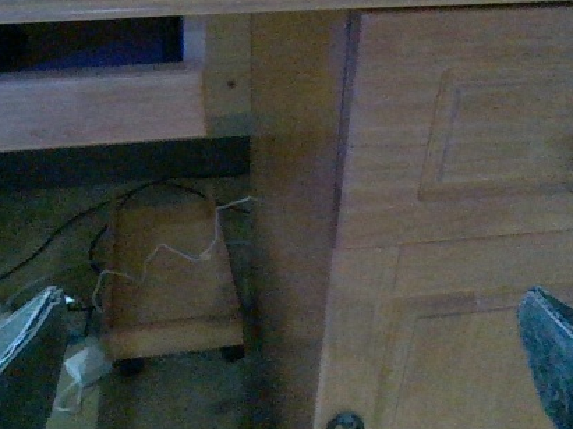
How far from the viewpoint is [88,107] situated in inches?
13.65

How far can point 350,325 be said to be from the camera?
528 millimetres

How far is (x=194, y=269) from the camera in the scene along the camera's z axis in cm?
104.0

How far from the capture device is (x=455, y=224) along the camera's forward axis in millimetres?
473

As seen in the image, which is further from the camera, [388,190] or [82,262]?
[82,262]

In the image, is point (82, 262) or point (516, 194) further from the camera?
point (82, 262)

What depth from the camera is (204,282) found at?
1.015 meters

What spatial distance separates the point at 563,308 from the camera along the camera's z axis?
3.80 inches

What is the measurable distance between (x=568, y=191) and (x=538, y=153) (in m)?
0.053

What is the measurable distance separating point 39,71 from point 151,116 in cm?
7.6

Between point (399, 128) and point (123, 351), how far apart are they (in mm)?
685

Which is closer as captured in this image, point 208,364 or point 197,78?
point 197,78

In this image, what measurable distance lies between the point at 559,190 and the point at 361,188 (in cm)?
16.7

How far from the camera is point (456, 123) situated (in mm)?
415

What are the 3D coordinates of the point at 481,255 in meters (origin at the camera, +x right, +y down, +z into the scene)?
(0.169, 0.035, 0.499)

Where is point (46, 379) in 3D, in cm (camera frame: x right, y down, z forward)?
(-3.9, 2.7, 9.0)

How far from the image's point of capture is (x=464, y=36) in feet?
1.230

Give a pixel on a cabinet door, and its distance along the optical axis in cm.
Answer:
(452, 401), 61.6 cm
